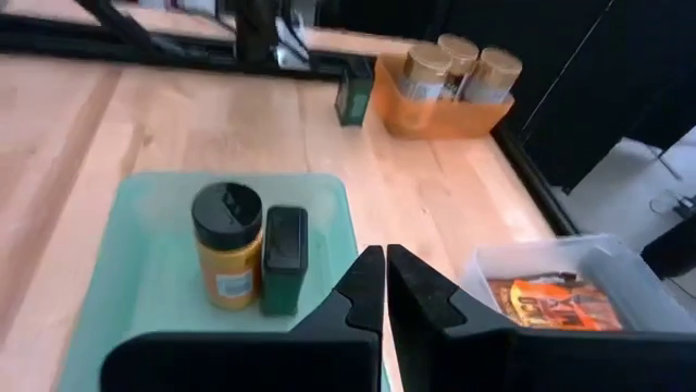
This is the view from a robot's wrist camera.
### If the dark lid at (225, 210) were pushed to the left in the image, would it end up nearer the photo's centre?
No

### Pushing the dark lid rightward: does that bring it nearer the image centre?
Yes

